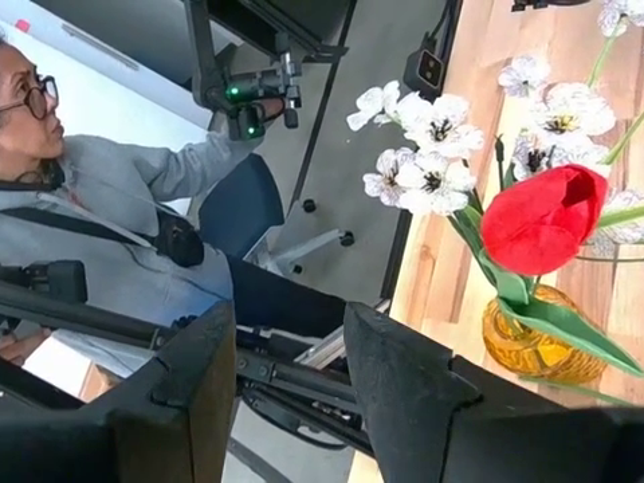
**With one ping from a sonar on the camera, would it pick up the echo off the red tulip @ <540, 216> before the one off the yellow vase @ <534, 354>?**
Yes.

**Towing the red tulip @ <540, 216> and the yellow vase @ <534, 354> away from the lens together, is the yellow vase @ <534, 354> the trailing one?**
No.

**Which direction, left or right, do you sweep the red tulip @ <540, 216> to get it closer to the gripper, as the camera sees it?**
Left.

**Which border of the frame, right or left, lies furthest from the yellow vase @ <534, 354>?**
Left.

**If the gripper's shell got scuffed by the yellow vase @ <534, 354>, which side, left or right in the camera's view, would the scuff most likely be on?**
Right.

